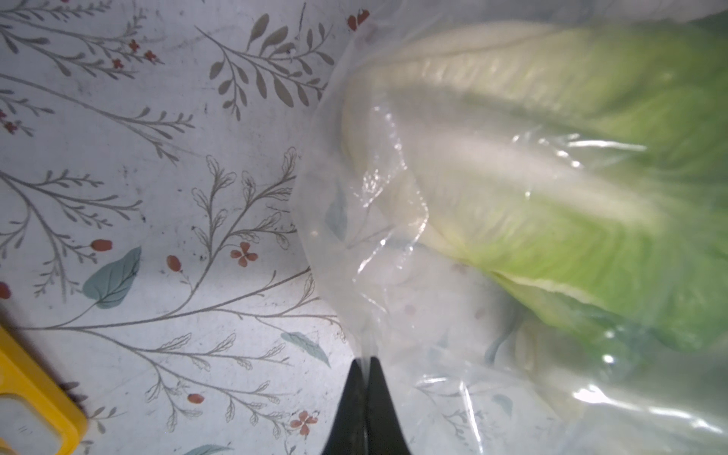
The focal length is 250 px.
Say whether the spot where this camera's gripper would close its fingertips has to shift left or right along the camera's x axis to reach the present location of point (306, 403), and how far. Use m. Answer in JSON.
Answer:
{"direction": "left", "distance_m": 0.034}

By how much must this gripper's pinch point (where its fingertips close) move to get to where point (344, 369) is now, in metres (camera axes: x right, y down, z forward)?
(-0.012, 0.030, 0.060)

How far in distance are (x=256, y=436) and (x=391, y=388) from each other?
8.3 cm

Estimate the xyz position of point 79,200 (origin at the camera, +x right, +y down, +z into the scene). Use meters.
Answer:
(-0.130, -0.011, 0.116)

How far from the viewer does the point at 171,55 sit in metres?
0.12

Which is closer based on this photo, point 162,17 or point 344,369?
point 162,17

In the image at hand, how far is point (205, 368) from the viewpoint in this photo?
138 mm

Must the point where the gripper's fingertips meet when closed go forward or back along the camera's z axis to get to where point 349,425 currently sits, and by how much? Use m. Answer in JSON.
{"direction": "back", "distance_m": 0.031}

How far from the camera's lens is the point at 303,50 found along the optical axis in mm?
126

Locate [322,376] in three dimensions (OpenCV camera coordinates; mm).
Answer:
(-25, 84, 153)

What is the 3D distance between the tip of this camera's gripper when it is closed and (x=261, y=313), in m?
0.07

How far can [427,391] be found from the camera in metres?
0.16

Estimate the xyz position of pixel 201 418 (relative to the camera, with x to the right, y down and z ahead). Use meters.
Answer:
(-0.090, 0.100, 0.142)

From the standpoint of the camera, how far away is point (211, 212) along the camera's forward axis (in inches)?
5.04

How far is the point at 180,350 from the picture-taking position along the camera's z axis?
5.29 inches

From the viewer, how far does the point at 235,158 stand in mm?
127

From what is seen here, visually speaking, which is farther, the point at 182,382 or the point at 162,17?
the point at 182,382

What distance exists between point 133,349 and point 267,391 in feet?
0.23

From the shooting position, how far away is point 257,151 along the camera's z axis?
0.13m

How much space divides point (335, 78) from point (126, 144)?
10.2cm

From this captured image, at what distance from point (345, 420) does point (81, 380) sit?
0.15 metres

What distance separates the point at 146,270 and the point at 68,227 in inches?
1.41

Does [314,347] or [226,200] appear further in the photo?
[314,347]

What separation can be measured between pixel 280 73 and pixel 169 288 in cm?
11.6

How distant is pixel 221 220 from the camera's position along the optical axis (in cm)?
13.0
